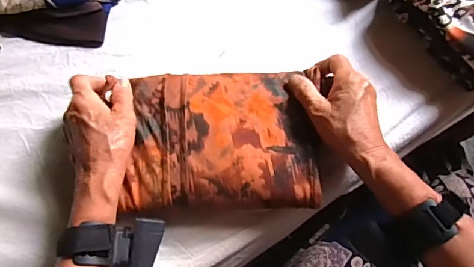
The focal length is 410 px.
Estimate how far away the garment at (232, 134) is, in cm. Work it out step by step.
Endpoints: (134, 142), (319, 142)
True size ≈ 19.1 cm
Size in the image = 319 − 134 = 185 px
Depth = focal length × true size / size in the image = 410 × 19.1 / 185 = 42.3 cm
